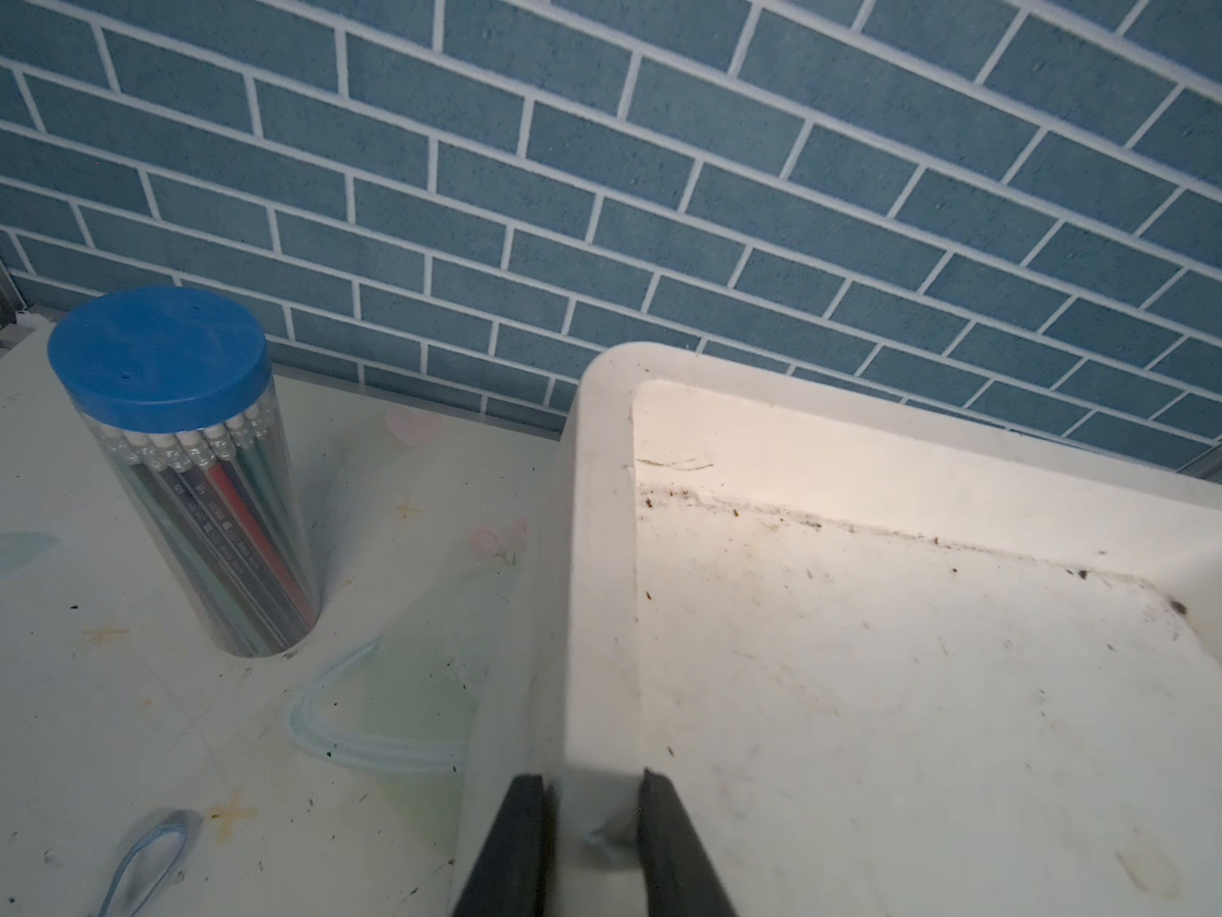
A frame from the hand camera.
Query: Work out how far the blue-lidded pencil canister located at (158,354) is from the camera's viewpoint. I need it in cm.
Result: Depth: 19.5 centimeters.
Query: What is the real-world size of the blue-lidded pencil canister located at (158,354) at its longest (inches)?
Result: close to 7.9 inches
